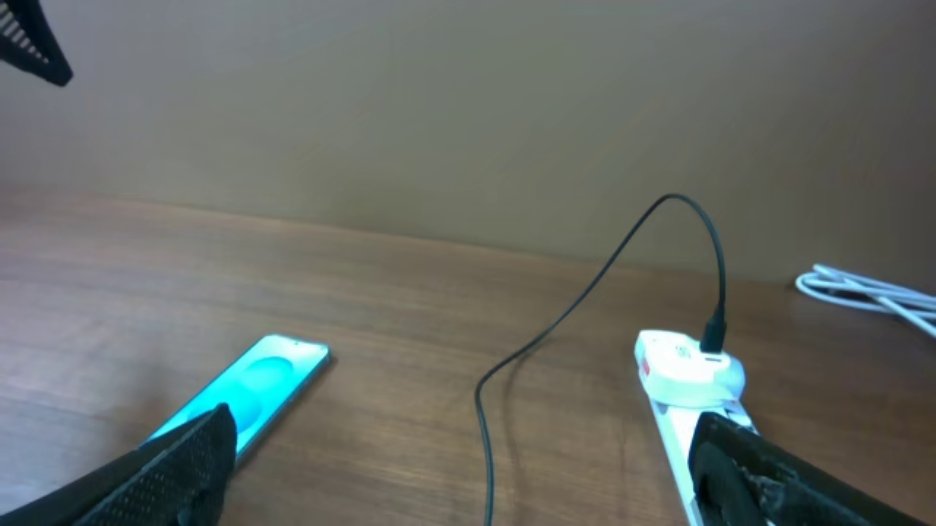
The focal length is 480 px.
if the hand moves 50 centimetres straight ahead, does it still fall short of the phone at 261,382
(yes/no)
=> No
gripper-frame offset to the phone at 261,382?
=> 16.2 centimetres to the left, 17.2 centimetres down and 22.8 centimetres forward.
